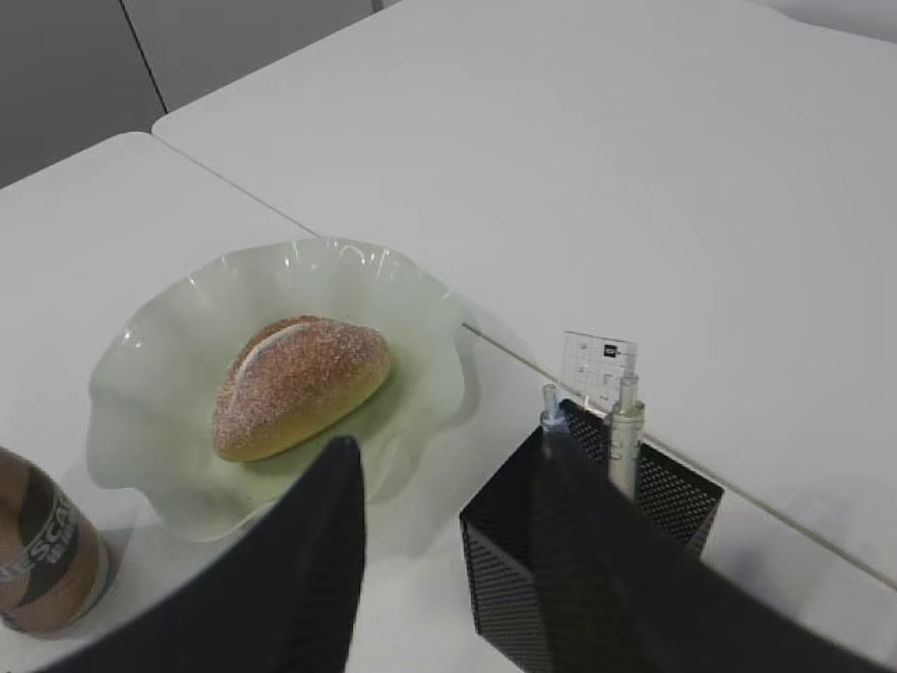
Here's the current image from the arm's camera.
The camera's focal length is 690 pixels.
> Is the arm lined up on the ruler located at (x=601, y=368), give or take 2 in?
no
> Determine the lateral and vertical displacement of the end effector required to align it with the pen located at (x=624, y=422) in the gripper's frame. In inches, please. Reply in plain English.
The in-plane displacement from the gripper axis to the pen located at (x=624, y=422) amounts to 3 in right and 3 in down.
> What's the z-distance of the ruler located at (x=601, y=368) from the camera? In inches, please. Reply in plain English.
The distance between the lens and the ruler located at (x=601, y=368) is 11 in.
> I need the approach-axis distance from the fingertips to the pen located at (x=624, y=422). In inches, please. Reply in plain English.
The gripper's remaining advance to be level with the pen located at (x=624, y=422) is 4 in.
